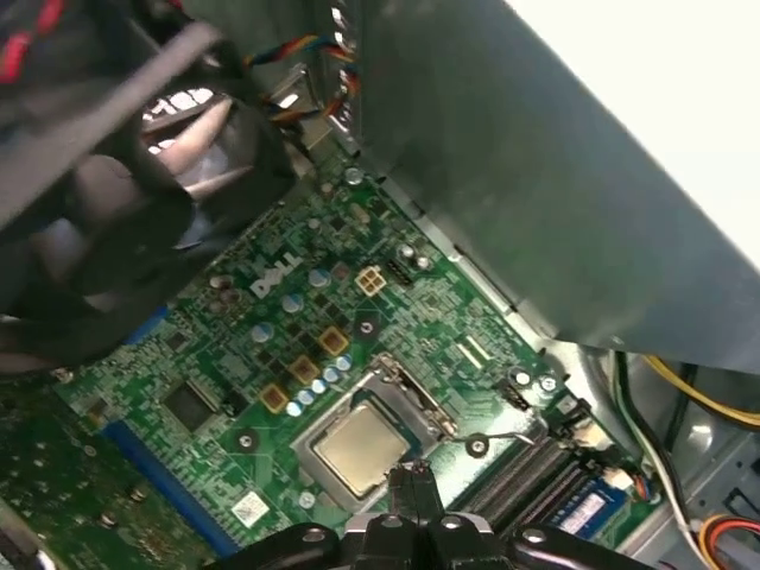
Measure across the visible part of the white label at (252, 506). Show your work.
Actual size ≈ 1.3 cm
Edge pixels: (238, 519), (260, 499)
Apparent size = √((260 - 238)² + (519 - 499)²) = 30 px
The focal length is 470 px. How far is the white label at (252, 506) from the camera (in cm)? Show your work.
Distance from the camera = focal length · actual size / apparent size = 470 · 1.3 / 30 = 20.4 cm
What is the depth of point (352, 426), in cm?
21.1
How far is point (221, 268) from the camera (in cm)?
21.7
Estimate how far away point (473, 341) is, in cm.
22.1
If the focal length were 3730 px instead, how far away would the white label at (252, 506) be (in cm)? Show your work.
Distance from the camera = focal length · actual size / apparent size = 3730 · 1.3 / 30 = 161.6 cm
